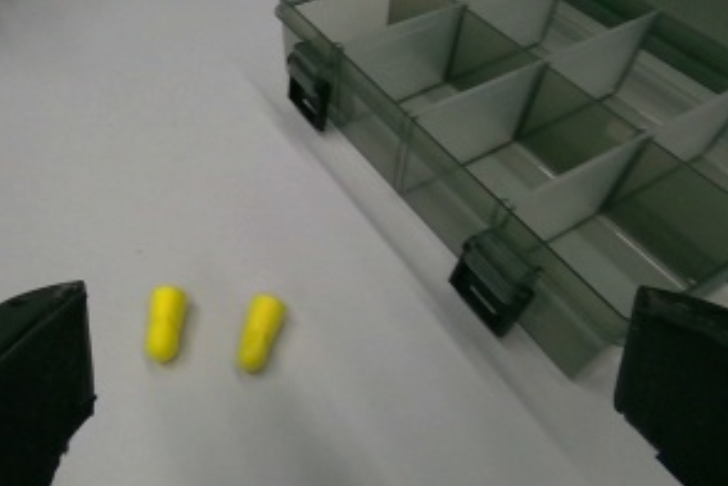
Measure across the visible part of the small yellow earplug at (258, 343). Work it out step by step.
True span ~ 2.6 cm
Opposite edges: (250, 373), (271, 297)
Span in pixels = sqrt((271 - 250)**2 + (373 - 297)**2) = 79 px
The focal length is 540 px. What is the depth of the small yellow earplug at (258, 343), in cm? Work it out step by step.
Distance = focal length * true span / span in pixels = 540 * 2.6 / 79 = 17.8 cm
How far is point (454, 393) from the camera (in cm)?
17.2
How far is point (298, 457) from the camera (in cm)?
16.2
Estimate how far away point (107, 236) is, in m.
0.215
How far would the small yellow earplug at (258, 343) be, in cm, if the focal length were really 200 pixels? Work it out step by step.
Distance = focal length * true span / span in pixels = 200 * 2.6 / 79 = 6.6 cm
